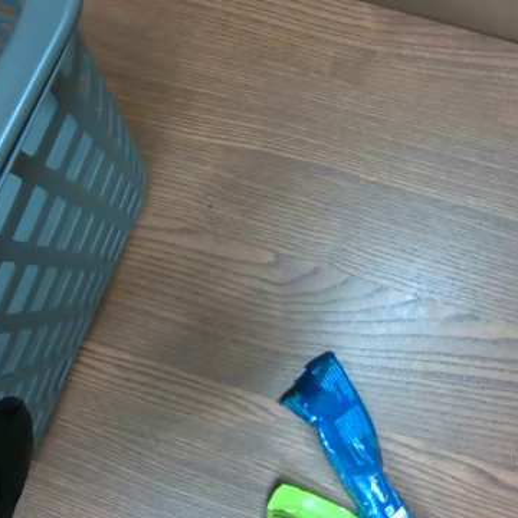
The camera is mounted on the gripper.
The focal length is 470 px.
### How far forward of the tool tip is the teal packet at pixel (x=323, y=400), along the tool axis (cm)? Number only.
22.0

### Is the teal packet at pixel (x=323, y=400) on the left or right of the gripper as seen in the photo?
right

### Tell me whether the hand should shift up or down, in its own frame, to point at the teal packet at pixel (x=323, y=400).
down

